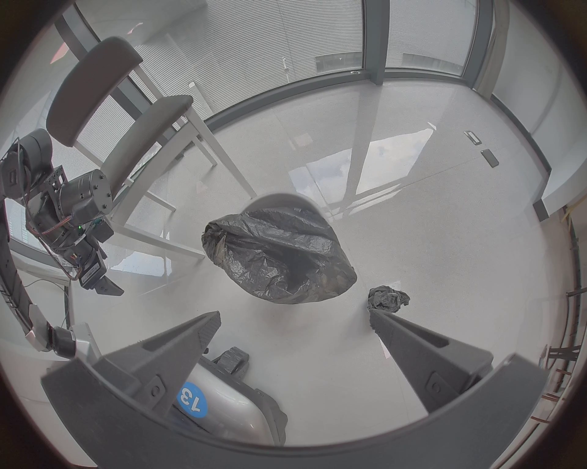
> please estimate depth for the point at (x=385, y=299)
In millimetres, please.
That's 306mm.
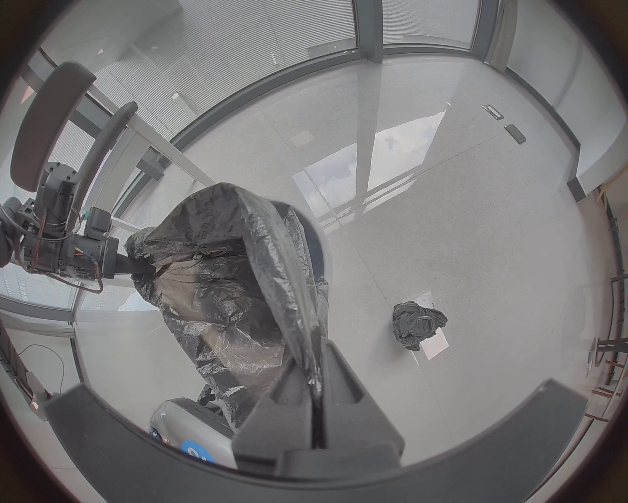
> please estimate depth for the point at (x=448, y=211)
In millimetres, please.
That's 412mm.
